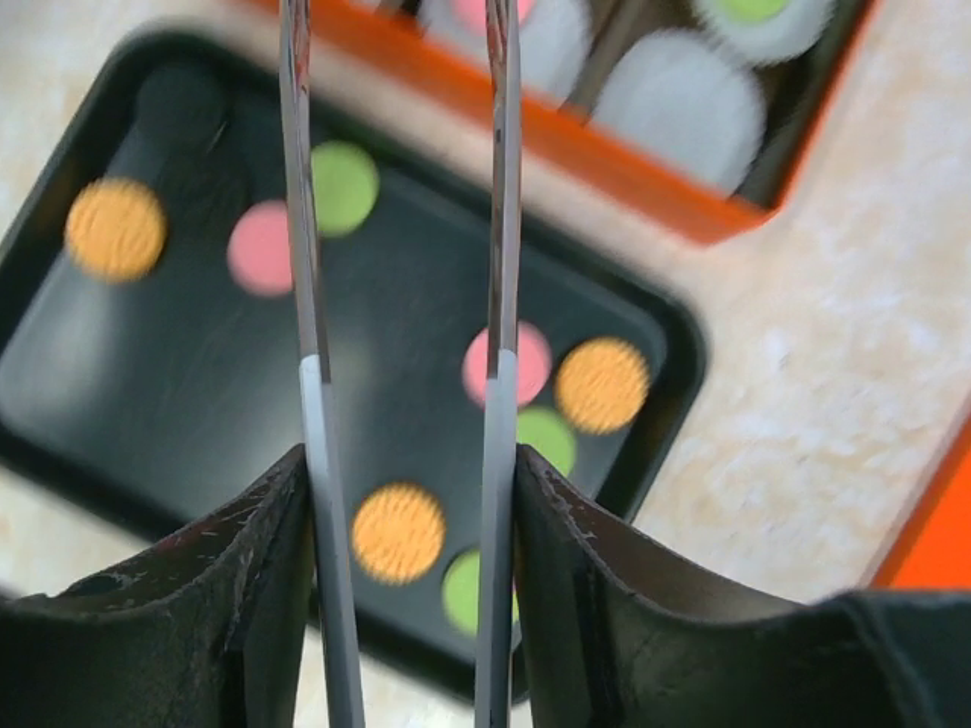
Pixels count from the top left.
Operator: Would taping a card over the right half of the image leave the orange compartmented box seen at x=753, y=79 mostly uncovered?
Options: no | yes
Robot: no
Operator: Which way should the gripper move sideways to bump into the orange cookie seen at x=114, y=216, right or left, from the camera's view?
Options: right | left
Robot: left
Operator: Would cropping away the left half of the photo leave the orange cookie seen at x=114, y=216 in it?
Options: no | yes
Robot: no
